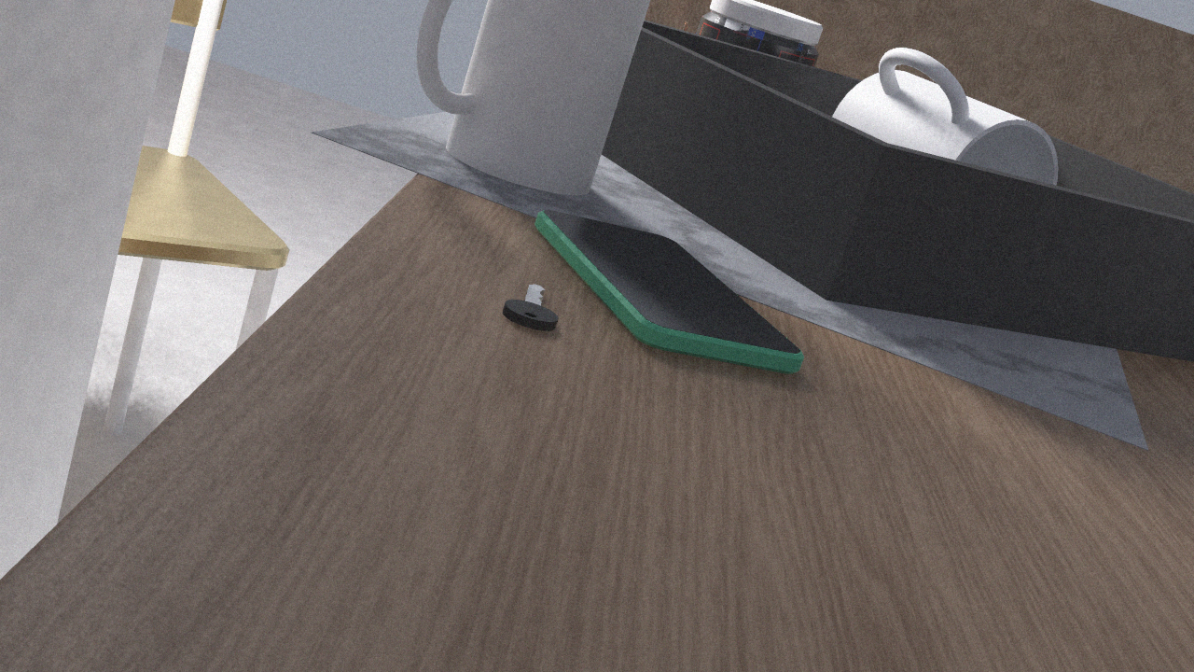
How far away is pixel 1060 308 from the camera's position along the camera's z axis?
748 millimetres

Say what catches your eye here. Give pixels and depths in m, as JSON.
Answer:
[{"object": "key", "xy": [531, 311], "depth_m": 0.497}]

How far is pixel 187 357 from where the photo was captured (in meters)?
2.660

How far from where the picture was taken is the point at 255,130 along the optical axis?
4.524 meters

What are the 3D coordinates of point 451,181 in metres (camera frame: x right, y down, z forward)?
(-0.066, -0.070, 0.662)

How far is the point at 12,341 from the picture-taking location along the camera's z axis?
3.563ft

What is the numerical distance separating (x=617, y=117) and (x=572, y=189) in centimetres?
14.1

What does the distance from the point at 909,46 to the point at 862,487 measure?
3.139 feet

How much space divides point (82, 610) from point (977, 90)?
1.196m

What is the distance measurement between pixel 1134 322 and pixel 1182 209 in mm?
227

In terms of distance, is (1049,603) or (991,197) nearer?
(1049,603)

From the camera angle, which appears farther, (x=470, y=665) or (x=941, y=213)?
(x=941, y=213)

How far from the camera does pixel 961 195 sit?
68.5 centimetres

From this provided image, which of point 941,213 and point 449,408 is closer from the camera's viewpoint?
point 449,408

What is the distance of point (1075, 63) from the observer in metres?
1.322

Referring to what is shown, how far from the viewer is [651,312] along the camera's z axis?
1.720 ft

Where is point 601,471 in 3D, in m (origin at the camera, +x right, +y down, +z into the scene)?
(0.001, 0.036, 0.390)

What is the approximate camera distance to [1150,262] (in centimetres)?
76.7
